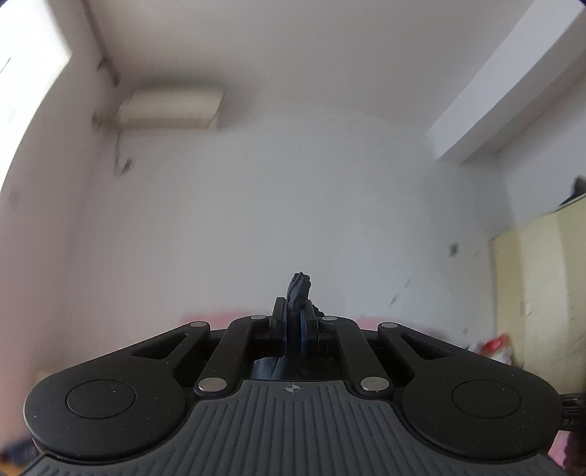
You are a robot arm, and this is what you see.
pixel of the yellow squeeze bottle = can't see any yellow squeeze bottle
the point at (169, 233) depth from viewpoint (meters) = 1.38
